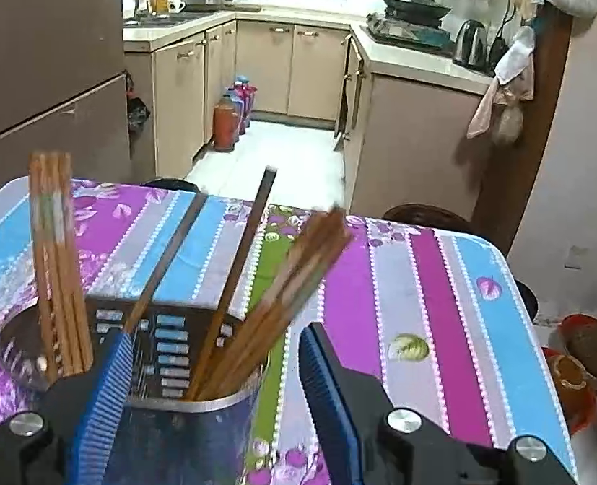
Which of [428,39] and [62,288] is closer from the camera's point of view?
[62,288]

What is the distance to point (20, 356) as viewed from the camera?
8.58 inches

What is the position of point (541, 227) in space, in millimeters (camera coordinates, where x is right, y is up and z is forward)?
(873, 46, 1411)

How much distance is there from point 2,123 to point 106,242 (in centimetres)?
45.7

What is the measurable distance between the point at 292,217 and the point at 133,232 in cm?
21.9

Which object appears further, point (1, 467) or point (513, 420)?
point (513, 420)

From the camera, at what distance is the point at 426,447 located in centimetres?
7.8

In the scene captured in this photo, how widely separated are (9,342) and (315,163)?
251.0cm

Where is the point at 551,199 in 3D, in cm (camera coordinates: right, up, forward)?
(88.4, 13.8, 135.0)

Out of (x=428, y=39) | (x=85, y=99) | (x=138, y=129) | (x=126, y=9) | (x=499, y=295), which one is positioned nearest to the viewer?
(x=499, y=295)

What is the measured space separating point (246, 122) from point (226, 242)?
2.53 metres

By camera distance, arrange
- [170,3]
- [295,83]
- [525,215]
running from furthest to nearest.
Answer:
[295,83]
[170,3]
[525,215]

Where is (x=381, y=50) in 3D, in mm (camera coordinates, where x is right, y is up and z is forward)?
(377, 802, 1737)

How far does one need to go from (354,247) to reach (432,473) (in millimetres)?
512

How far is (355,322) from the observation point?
46.5cm

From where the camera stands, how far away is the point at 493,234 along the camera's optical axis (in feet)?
5.21

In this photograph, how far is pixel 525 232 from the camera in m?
1.42

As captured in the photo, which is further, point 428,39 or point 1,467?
point 428,39

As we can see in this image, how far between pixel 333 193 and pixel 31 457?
7.603 feet

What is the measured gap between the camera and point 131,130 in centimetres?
159.0

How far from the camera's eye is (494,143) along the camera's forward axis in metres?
1.40

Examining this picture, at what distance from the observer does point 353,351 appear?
43.2 centimetres

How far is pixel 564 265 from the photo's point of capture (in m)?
1.49
